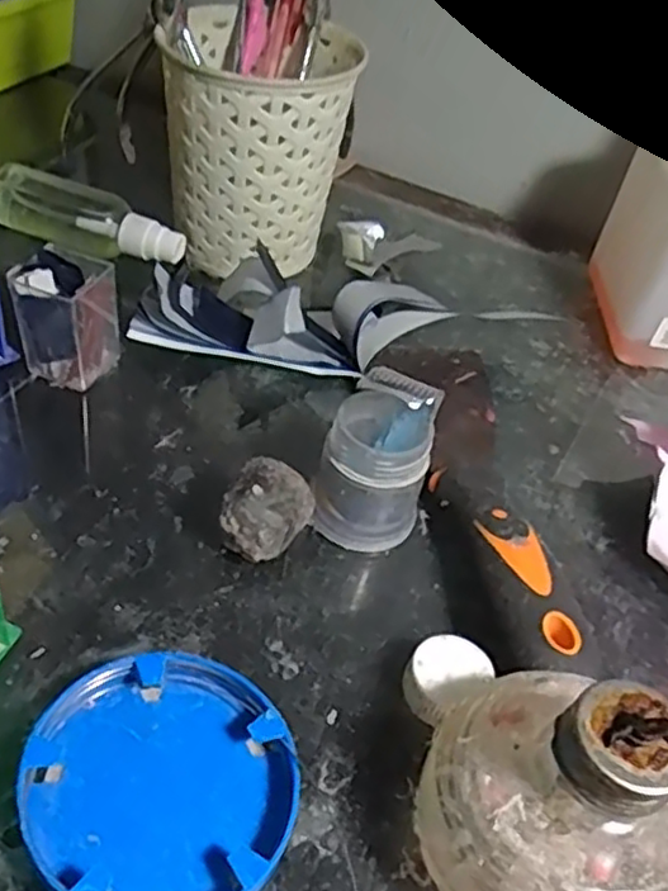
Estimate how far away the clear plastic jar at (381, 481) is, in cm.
31.1
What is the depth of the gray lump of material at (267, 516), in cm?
30.1
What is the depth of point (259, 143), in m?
0.38
